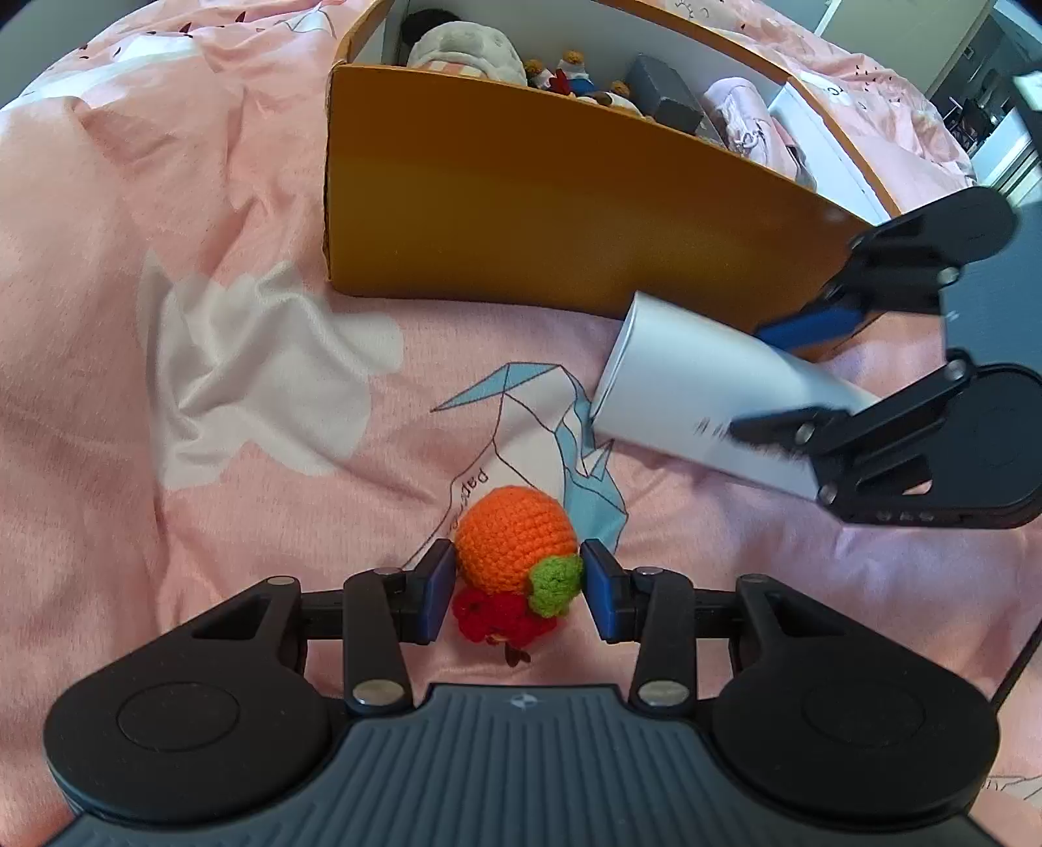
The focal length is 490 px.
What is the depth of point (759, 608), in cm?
8.1
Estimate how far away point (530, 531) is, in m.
0.14
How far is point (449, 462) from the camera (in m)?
0.19
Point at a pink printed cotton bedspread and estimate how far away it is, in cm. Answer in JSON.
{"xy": [211, 421], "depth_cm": 17.1}
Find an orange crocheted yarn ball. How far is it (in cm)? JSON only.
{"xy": [512, 528], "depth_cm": 14.2}
